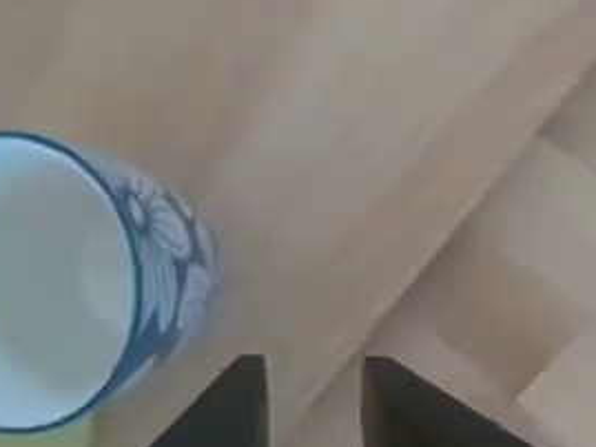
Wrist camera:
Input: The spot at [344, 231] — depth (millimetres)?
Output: 287 millimetres
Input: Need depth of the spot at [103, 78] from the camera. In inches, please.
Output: 12.2 inches
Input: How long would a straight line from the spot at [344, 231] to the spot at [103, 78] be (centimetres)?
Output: 12.4 centimetres
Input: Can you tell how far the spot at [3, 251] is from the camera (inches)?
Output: 9.1 inches
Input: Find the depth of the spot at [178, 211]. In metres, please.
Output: 0.240 metres
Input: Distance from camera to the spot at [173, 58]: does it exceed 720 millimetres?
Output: no
